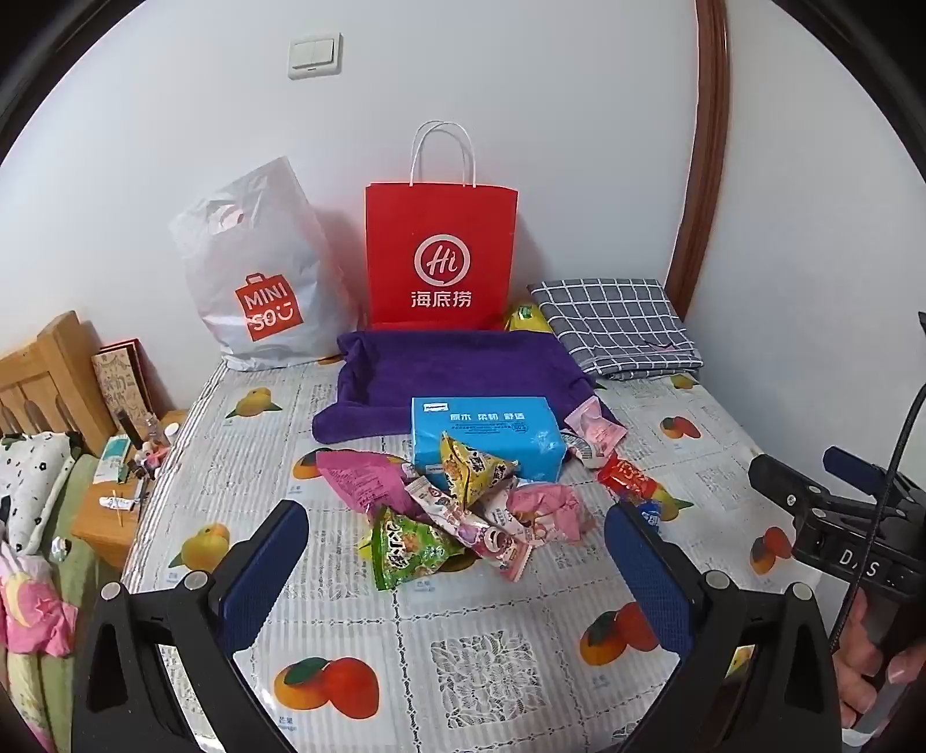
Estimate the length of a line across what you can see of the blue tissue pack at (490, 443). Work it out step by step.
Real size ≈ 15.2 cm
Edges: (413, 444), (564, 443)
Size in the image = √((564 - 413)² + (444 - 443)²) = 151 px
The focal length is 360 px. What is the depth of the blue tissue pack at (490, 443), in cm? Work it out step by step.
Distance = focal length × real size / size in the image = 360 × 15.2 / 151 = 36.2 cm
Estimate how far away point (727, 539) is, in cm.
30.5
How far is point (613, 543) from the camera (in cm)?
10.0
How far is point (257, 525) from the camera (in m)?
0.304
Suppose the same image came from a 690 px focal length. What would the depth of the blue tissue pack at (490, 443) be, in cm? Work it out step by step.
Distance = focal length × real size / size in the image = 690 × 15.2 / 151 = 69.5 cm
